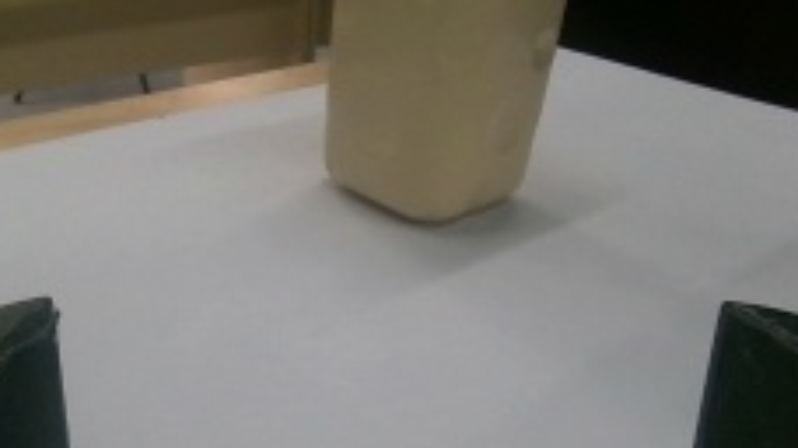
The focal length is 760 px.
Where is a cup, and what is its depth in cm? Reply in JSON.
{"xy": [442, 75], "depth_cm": 31.0}
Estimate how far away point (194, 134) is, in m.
0.436
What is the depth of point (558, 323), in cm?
29.3
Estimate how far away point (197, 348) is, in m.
0.268
